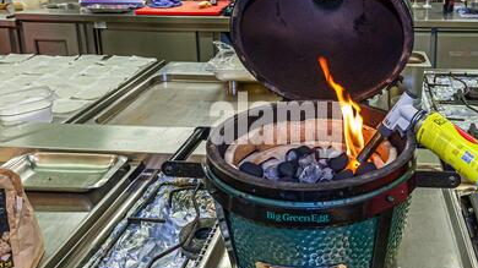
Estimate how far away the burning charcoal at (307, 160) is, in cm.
113.7
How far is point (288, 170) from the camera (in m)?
1.097
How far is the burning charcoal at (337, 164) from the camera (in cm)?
112.7
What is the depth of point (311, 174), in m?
1.082
